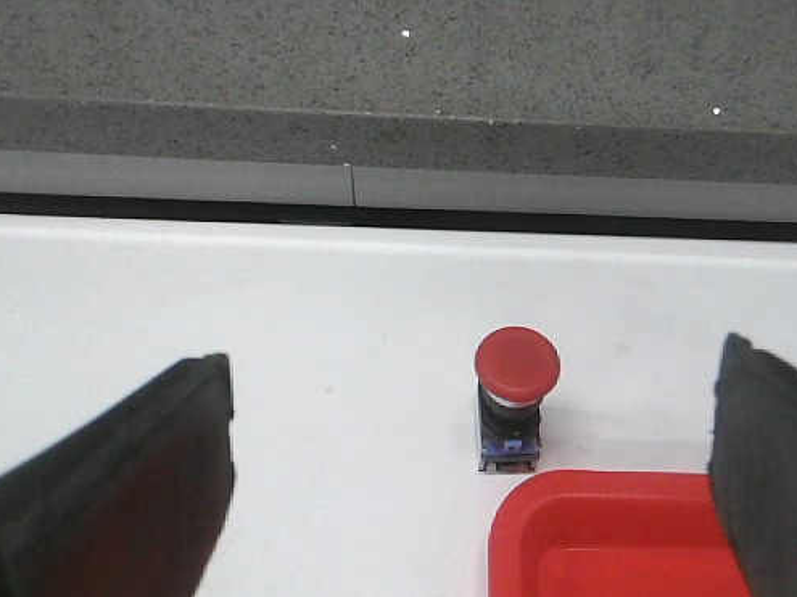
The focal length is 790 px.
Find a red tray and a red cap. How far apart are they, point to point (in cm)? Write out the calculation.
Red tray: at (601, 557), depth: about 37.0 cm
Red cap: at (514, 361), depth: about 35.5 cm
Offset in the image plane: about 10.2 cm
Depth offset = 37.0 - 35.5 = 1.5 cm
Total distance = sqrt(offset in the image plane^2 + depth offset^2) = sqrt(10.2^2 + 1.5^2) = 10.3 cm
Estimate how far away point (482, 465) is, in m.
0.393
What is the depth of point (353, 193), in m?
0.499
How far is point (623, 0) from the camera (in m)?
0.528
